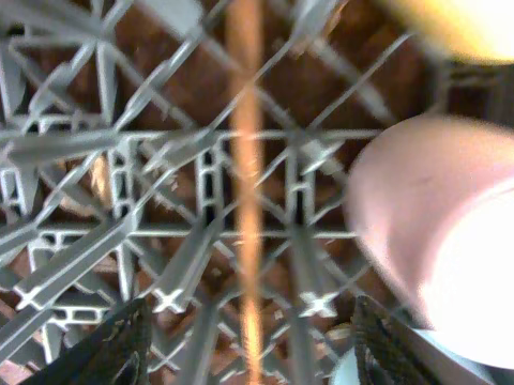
What's the distance from the claw tips to the blurred chopstick @ (248,194)? Use centimeters. Leave out the unit. -> 10.3
